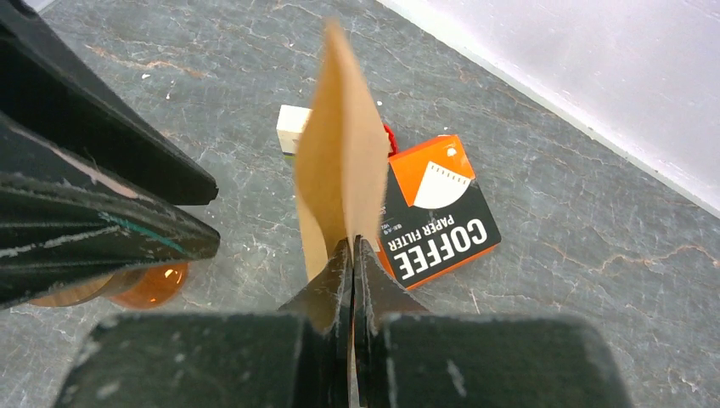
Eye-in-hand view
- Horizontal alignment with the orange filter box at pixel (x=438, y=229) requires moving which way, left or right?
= right
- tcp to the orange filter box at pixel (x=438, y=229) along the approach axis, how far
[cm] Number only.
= 15.0
